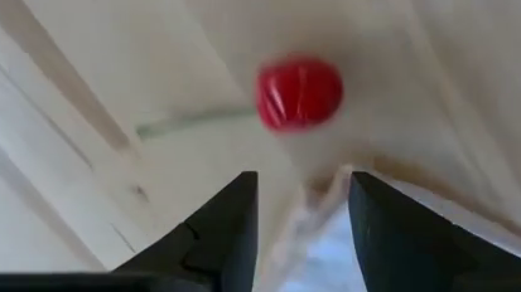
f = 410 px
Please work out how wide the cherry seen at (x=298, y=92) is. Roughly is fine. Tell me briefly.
Around 3 centimetres across.

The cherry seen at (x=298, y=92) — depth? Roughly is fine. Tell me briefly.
About 12 centimetres from the camera.

